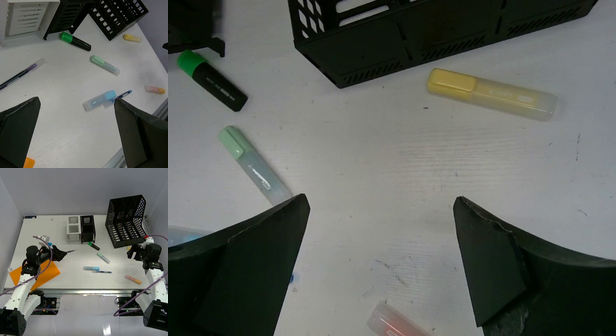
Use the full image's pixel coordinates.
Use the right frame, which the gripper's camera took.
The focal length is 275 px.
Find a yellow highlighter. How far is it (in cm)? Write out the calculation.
Position in the image: (491, 93)
Endpoints: (427, 80), (554, 109)
Apparent size = √((554 − 427)² + (109 − 80)²) = 130 px
Real size ≈ 11.9 cm
Distance = focal length × real size / apparent size = 275 × 11.9 / 130 = 25.2 cm
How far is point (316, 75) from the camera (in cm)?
30.9
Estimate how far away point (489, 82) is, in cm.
25.3
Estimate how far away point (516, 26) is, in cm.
24.6
